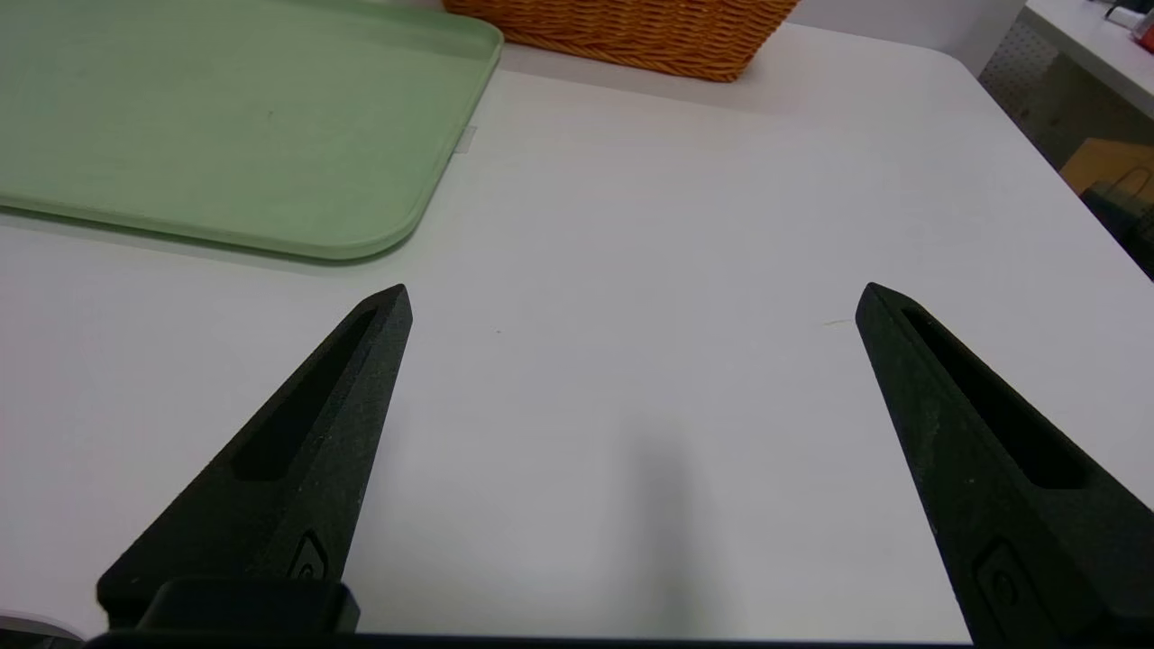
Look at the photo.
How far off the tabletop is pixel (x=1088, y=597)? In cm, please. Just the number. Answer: 12.2
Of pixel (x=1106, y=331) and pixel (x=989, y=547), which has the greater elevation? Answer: pixel (x=989, y=547)
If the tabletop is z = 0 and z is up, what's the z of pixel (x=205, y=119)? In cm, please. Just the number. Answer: 0.0
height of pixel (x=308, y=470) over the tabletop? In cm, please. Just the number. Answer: 10.8
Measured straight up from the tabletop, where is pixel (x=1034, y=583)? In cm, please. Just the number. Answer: 11.6
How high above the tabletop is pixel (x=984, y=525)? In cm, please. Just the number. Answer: 11.1
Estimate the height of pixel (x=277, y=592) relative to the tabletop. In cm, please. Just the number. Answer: 11.6
